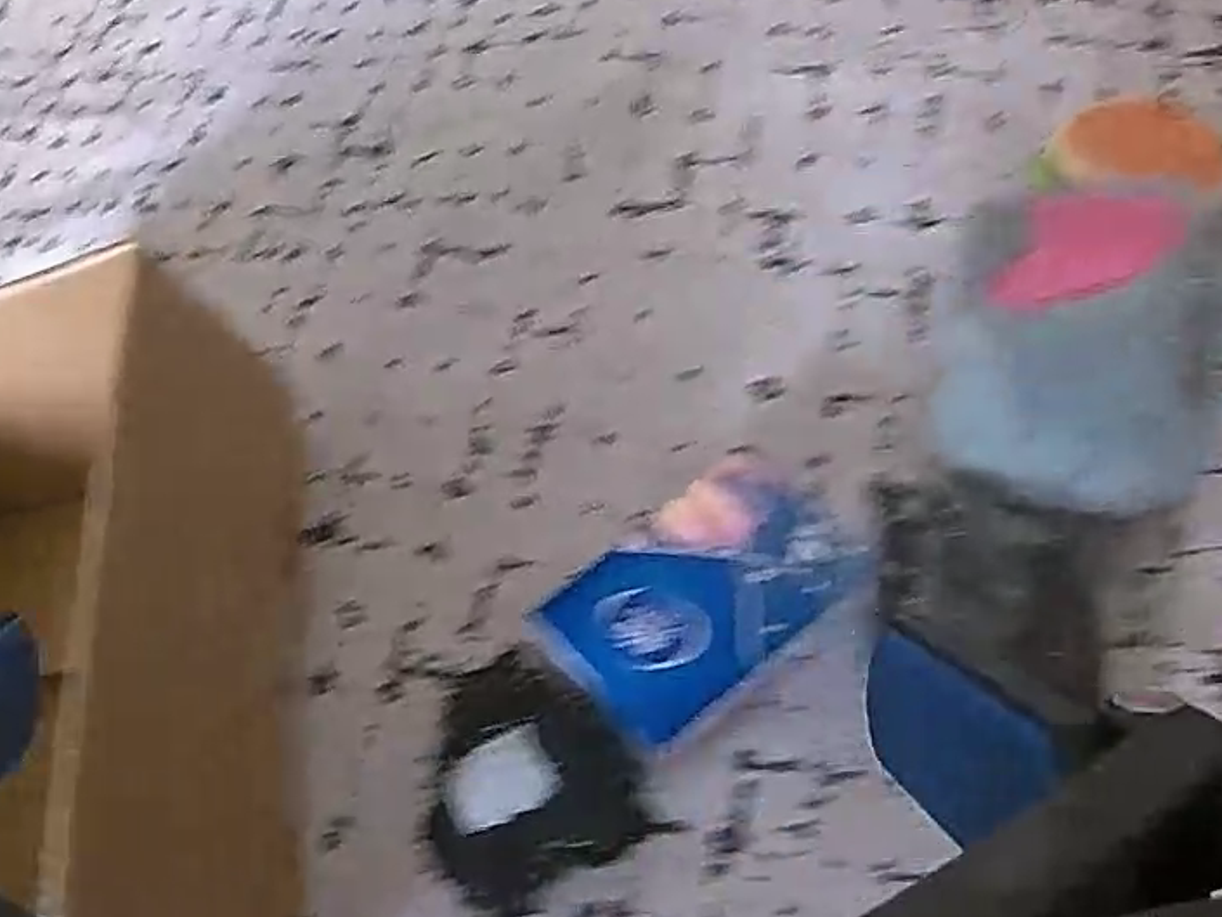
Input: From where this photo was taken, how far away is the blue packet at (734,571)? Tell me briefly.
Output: Close to 29.8 cm.
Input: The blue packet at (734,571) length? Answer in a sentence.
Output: I'd put the blue packet at (734,571) at 7.2 cm.
